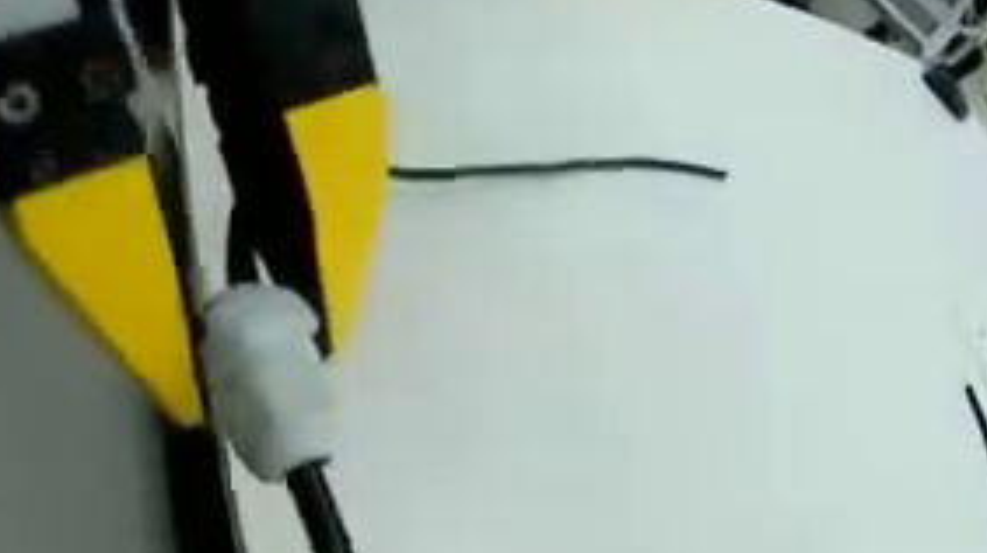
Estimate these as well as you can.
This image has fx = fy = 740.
Question: Estimate the gland's real width, not how big it looks in the image. Report lengths in mm. Leave out the unit.
Answer: 20

Question: I need the length of the gland. Report lengths in mm. Leave out the unit.
Answer: 30

